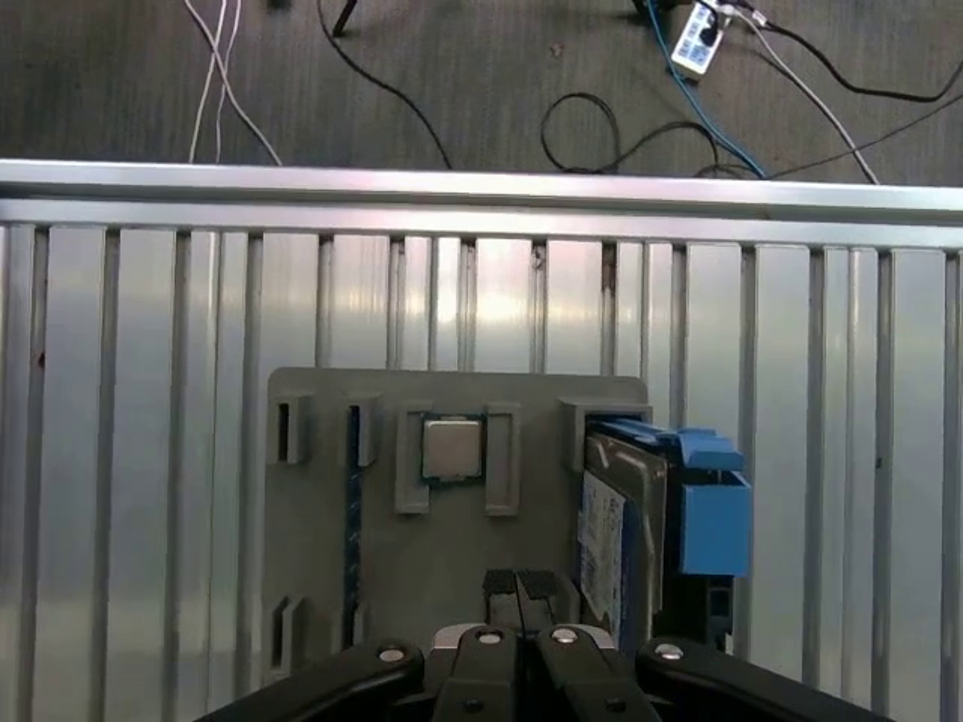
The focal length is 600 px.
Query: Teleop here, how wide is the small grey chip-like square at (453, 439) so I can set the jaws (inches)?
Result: Just about 1.2 inches.
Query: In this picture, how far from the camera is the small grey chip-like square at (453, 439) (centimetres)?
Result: Around 31.7 centimetres.
